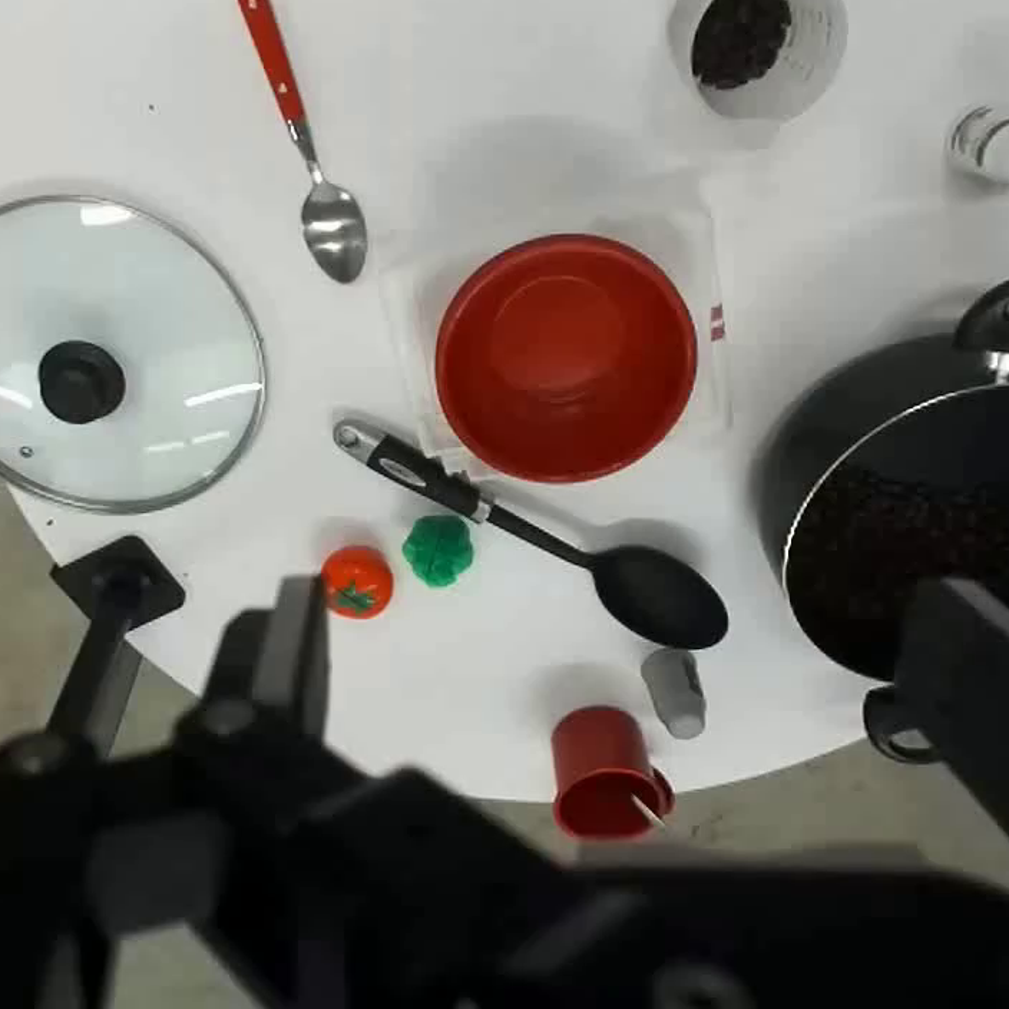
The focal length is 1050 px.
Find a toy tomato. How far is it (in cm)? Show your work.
Location: (356, 579)
Opposite edges: (358, 545), (358, 618)
Apparent size = 618 - 545 = 73 px
Real size ≈ 5.6 cm
Depth = focal length × real size / apparent size = 1050 × 5.6 / 73 = 80.5 cm
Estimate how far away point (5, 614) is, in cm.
173.0
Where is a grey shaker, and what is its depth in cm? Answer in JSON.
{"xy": [675, 692], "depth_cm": 83.9}
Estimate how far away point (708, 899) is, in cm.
9.2
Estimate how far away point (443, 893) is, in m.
0.085
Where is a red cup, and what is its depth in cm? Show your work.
Location: (604, 767)
Opposite edges: (610, 706), (613, 838)
Apparent size = √((613 - 610)² + (838 - 706)²) = 132 px
Real size ≈ 10.7 cm
Depth = focal length × real size / apparent size = 1050 × 10.7 / 132 = 85.1 cm
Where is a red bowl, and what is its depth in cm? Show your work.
Location: (569, 356)
Opposite edges: (434, 359), (695, 359)
Apparent size = 695 - 434 = 261 px
Real size ≈ 16.4 cm
Depth = focal length × real size / apparent size = 1050 × 16.4 / 261 = 66.0 cm
